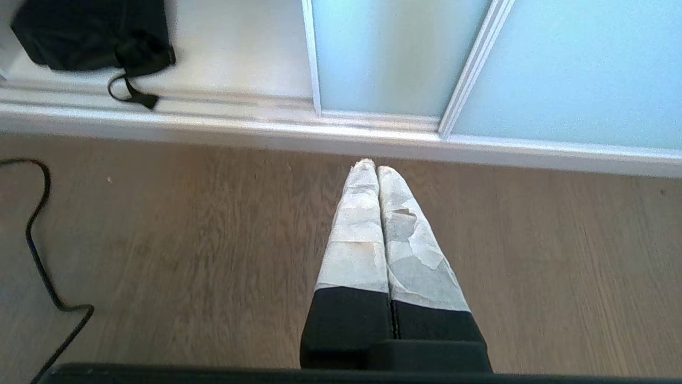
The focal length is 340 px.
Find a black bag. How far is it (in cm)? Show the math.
Position in the image: (79, 35)
Edges: (27, 54), (173, 54)
Size in pixels = 173 - 27 = 146 px
True size: about 32.8 cm
Depth = focal length * true size / size in pixels = 340 * 32.8 / 146 = 76.4 cm
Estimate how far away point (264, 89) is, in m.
0.813
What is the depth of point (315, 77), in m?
0.672
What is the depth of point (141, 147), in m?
0.832
